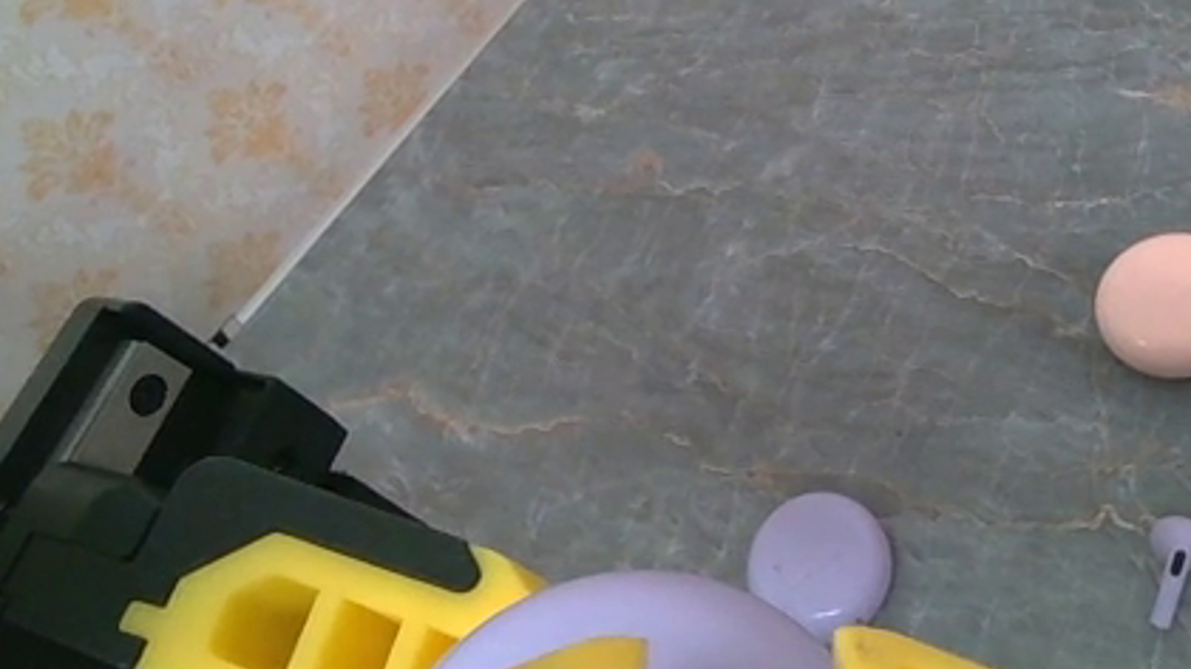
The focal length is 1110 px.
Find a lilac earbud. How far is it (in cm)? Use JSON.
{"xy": [1181, 545], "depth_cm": 31.8}
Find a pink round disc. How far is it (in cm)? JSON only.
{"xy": [1175, 301], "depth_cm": 35.0}
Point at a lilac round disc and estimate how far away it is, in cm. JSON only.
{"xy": [818, 565], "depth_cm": 36.0}
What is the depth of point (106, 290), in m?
0.635
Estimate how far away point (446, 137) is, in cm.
61.3
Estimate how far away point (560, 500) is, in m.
0.446
